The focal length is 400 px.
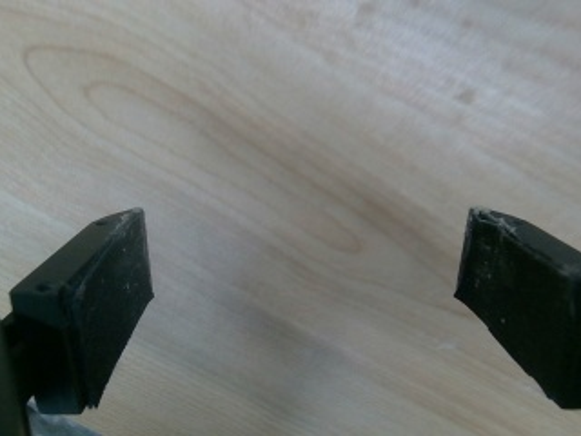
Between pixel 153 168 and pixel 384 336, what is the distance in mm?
102

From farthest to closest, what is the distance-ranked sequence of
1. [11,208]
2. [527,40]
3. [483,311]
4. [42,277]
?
[11,208] → [527,40] → [483,311] → [42,277]

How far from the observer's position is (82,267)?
0.068m

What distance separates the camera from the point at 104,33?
0.122 meters

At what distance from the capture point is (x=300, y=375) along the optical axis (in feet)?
0.499

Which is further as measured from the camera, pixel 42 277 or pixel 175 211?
pixel 175 211

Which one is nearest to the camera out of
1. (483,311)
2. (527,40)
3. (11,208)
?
(483,311)

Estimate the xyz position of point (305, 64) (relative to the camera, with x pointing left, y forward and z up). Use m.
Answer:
(-0.005, 0.122, 0.048)

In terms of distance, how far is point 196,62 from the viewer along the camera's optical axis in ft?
0.404

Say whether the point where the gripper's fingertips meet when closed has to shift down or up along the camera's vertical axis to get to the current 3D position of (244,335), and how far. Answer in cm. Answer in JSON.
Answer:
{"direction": "down", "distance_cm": 3.8}

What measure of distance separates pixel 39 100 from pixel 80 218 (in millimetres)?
42

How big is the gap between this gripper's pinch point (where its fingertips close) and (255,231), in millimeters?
31

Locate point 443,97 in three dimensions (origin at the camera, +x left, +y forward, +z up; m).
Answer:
(-0.048, 0.124, 0.038)

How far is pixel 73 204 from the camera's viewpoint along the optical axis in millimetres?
138

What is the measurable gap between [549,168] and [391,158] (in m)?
0.051

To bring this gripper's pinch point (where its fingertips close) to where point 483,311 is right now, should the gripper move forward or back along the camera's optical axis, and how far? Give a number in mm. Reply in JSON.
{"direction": "back", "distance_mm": 21}

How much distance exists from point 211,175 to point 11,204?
74mm

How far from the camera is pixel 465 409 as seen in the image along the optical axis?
15.4 centimetres

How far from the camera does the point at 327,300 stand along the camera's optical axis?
14.3cm

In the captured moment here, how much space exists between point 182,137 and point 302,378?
10.0cm

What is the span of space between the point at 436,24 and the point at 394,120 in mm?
30

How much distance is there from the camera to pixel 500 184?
5.12 inches

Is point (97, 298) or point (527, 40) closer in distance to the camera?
point (97, 298)

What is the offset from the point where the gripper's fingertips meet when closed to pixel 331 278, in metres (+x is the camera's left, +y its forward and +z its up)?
(-0.008, 0.029, -0.015)

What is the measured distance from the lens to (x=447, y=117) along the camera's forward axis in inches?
4.93

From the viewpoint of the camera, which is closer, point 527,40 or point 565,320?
point 565,320

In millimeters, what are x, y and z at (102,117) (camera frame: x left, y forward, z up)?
(62, 129, 33)
